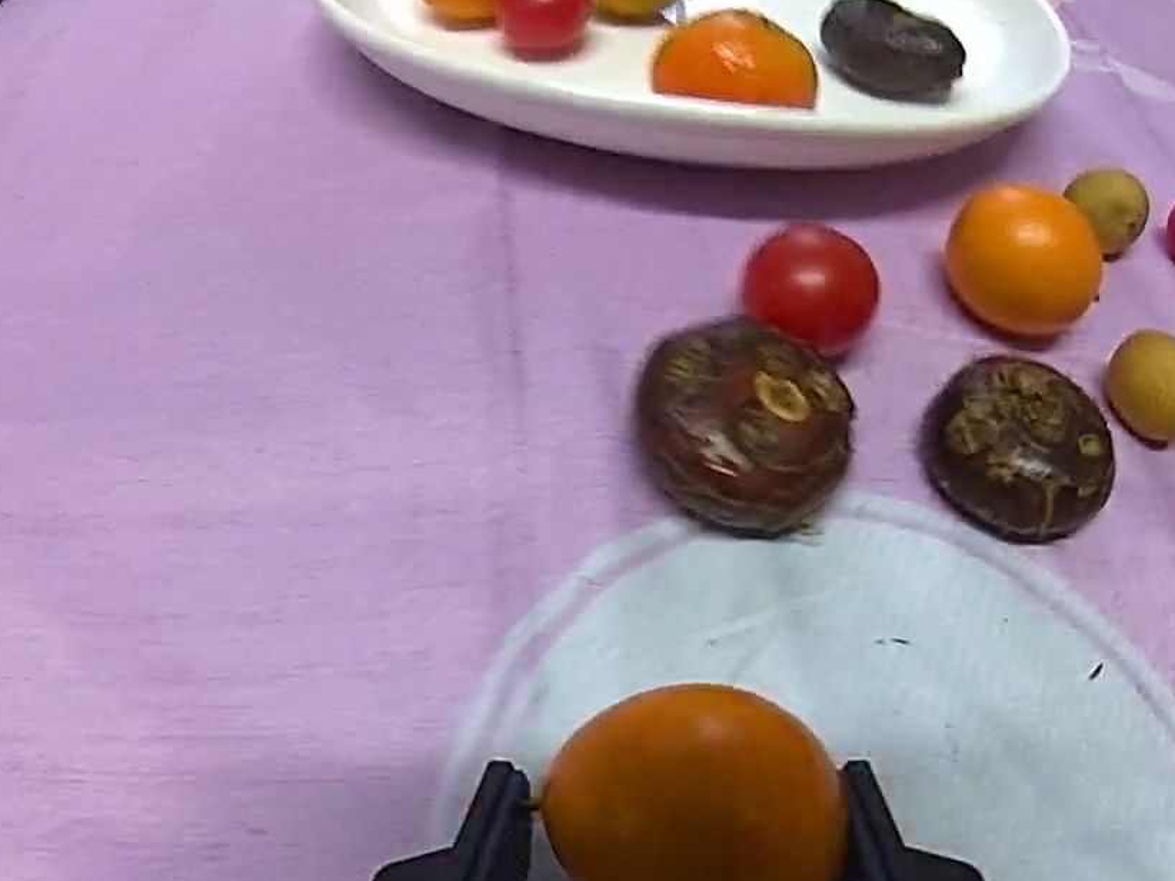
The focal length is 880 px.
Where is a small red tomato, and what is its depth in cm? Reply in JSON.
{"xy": [811, 278], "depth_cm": 16.8}
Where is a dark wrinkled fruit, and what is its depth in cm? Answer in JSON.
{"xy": [898, 52], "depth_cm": 22.6}
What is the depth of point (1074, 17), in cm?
30.0
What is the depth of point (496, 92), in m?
0.18
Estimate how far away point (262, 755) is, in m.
0.14
